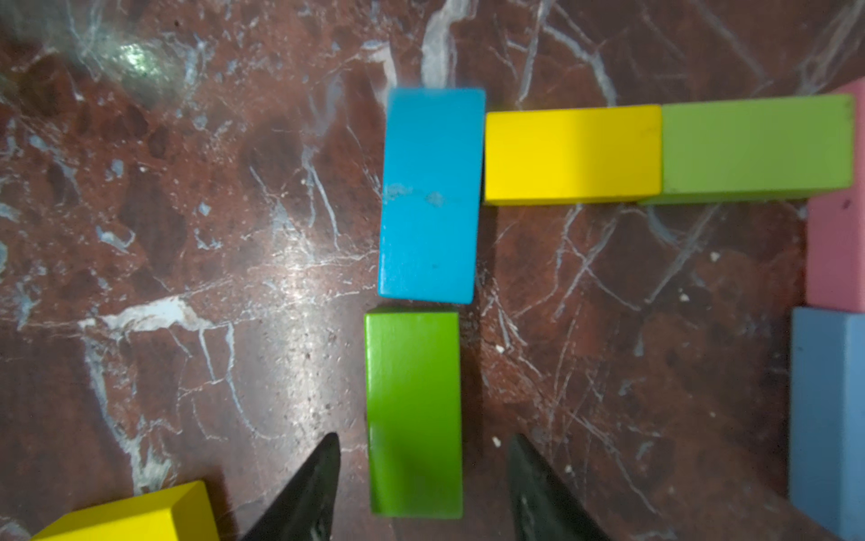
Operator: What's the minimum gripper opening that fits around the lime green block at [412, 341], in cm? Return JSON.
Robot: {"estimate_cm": 2.9}
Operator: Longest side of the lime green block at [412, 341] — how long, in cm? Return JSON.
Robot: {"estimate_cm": 6.1}
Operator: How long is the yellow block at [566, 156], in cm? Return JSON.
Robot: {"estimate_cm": 5.0}
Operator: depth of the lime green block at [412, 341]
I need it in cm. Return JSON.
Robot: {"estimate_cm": 9.4}
